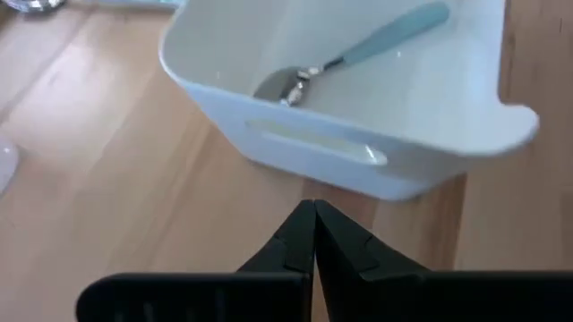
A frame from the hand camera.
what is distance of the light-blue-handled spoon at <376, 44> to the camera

About 0.203 m

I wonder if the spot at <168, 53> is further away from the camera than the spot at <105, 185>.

No

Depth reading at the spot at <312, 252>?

About 0.066 m

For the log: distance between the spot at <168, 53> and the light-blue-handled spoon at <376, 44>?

About 0.145 m

